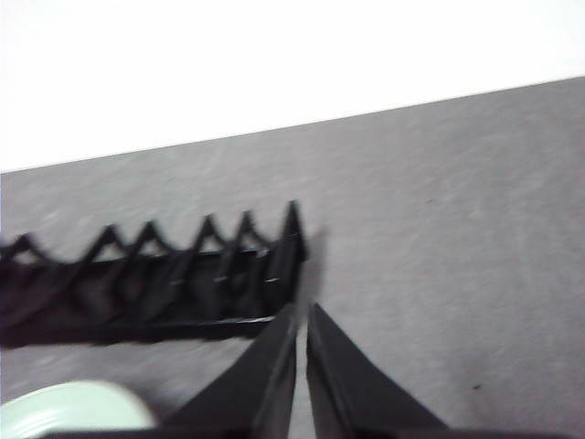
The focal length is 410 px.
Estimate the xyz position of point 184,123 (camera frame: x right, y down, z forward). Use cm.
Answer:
(-22.0, -18.2, 78.7)

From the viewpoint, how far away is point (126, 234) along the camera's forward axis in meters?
0.59

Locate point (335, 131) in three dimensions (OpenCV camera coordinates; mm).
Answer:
(63, -151, 716)

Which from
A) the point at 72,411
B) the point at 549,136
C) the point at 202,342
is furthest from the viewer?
the point at 549,136

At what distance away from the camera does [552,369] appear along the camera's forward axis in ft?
1.03

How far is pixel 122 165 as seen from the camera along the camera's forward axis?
30.67 inches

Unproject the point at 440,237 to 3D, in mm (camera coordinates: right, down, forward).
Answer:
(155, 21, 456)

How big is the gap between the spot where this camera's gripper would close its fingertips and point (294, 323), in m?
0.009

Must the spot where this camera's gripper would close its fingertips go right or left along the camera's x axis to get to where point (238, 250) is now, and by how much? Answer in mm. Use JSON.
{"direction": "left", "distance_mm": 61}

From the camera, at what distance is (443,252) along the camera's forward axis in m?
0.44

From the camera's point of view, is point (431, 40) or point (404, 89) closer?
point (431, 40)

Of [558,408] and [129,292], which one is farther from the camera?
[129,292]

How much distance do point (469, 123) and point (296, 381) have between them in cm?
48.7

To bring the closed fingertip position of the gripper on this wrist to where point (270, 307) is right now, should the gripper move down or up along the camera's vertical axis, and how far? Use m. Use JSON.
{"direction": "down", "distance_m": 0.057}

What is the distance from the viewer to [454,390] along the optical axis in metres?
0.32

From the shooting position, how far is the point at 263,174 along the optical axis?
0.65 meters

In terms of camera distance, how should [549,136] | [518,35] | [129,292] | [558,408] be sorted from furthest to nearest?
[518,35] > [549,136] > [129,292] > [558,408]

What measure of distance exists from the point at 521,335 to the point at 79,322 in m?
0.42

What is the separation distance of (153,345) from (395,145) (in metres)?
0.44

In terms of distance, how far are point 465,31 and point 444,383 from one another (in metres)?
0.56

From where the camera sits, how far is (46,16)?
27.10 inches

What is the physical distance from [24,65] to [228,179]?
0.45 meters

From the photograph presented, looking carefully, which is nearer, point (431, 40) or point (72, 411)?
point (72, 411)

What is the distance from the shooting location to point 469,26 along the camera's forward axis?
65.3cm

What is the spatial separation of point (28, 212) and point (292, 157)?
1.508 feet

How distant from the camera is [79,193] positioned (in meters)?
0.72

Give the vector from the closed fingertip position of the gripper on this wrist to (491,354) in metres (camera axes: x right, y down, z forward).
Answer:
(0.154, 0.081, 0.212)
